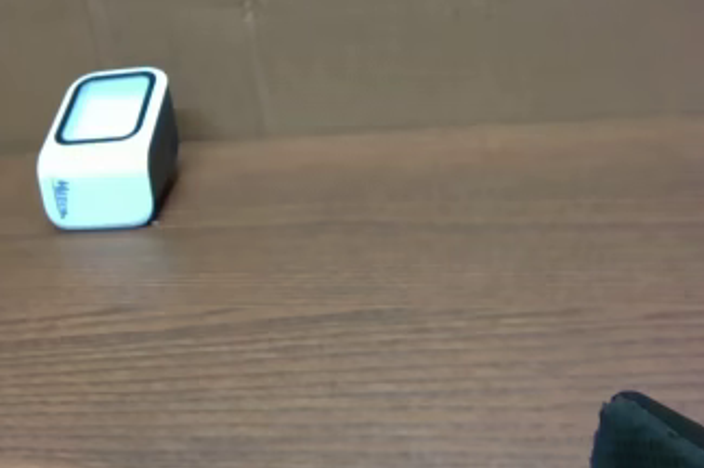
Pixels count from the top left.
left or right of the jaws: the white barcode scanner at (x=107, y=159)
Left.
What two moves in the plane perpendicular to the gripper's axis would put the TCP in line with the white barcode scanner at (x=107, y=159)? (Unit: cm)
11.6 centimeters left; 13.8 centimeters down.
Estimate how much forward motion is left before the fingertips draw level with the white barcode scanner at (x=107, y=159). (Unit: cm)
39.8 centimeters.
